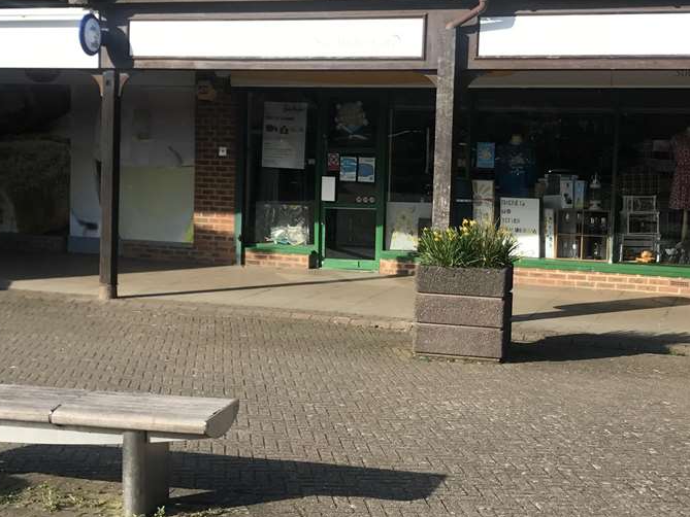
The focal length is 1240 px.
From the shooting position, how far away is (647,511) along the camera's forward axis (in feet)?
21.2

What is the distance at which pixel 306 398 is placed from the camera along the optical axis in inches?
357

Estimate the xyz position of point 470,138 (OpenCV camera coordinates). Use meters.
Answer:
(1.58, -1.52, 15.65)

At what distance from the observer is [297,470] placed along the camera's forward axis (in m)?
7.02

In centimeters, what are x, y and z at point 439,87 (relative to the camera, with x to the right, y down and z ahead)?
(93, -170, 1223)

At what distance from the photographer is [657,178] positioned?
14.9 meters

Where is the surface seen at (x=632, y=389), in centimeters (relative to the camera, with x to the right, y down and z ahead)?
(223, 102, 968)

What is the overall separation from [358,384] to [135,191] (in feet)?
27.6

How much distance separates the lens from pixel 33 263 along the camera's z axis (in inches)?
654

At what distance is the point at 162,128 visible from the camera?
16928mm

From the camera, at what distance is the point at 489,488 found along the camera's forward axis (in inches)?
267

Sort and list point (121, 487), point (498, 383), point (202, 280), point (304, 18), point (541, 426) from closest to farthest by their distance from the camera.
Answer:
1. point (121, 487)
2. point (541, 426)
3. point (498, 383)
4. point (304, 18)
5. point (202, 280)

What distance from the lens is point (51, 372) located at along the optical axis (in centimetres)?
963

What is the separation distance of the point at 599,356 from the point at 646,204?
14.1 feet

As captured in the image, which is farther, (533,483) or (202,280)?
(202,280)

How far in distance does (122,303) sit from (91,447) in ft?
19.9

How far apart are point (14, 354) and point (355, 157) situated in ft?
22.7

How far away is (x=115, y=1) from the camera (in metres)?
13.4

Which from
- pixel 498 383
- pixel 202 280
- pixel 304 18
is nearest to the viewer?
pixel 498 383

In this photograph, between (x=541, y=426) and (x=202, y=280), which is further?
(x=202, y=280)

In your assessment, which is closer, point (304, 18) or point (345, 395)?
point (345, 395)

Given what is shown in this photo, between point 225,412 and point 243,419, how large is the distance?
244 cm

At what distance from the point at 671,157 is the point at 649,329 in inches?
127
